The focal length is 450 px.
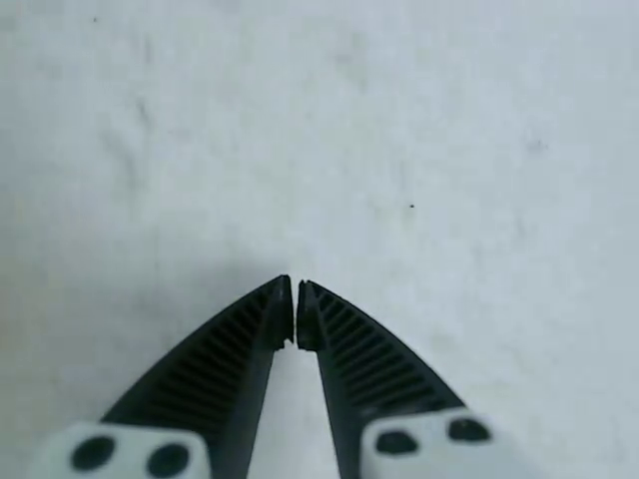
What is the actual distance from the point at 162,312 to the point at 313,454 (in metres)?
0.059

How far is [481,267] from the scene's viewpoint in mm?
142

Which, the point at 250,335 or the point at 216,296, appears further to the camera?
the point at 216,296

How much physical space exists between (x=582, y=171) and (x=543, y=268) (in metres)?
0.036

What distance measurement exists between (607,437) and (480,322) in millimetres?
59

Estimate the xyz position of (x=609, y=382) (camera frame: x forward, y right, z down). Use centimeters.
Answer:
(14.8, 9.6, 4.9)

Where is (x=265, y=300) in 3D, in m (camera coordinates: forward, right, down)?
(0.117, -0.013, 0.018)

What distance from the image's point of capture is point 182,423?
81mm

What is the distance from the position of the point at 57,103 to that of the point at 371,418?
0.379ft

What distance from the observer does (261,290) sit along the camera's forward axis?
0.119 m

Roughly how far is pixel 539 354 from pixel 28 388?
0.148 m

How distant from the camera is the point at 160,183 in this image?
5.05 inches

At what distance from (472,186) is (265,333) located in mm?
82

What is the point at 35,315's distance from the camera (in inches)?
4.77

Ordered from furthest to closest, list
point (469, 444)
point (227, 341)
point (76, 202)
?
point (76, 202) → point (227, 341) → point (469, 444)

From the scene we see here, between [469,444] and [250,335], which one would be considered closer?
[469,444]

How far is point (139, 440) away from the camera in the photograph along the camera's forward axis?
0.074 metres

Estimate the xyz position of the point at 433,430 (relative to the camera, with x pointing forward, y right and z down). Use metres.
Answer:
(0.076, 0.020, 0.033)

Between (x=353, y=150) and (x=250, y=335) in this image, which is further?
(x=353, y=150)

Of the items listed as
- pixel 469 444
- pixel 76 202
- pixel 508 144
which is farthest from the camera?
pixel 508 144

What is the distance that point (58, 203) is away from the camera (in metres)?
0.124

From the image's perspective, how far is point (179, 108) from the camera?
0.430ft

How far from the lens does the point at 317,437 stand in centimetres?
13.1
